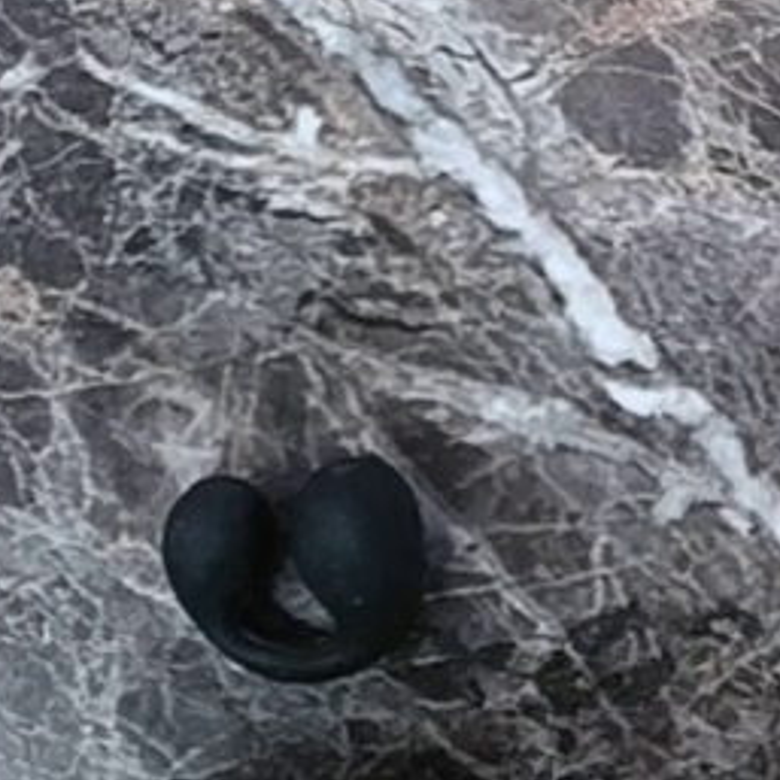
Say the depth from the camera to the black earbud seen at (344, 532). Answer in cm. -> 9.7 centimetres
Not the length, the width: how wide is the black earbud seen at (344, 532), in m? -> 0.025 metres
